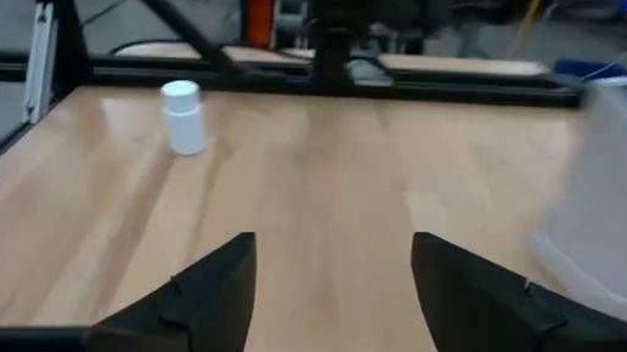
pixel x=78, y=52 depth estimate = 51.1 centimeters
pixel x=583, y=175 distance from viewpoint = 29.5 centimeters
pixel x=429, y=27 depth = 20.9 centimeters
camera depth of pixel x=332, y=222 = 35.0 centimeters
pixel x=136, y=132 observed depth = 44.4 centimeters
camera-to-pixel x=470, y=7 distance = 25.9 centimeters
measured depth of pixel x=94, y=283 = 27.9 centimeters
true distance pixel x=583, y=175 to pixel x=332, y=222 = 19.4 centimeters
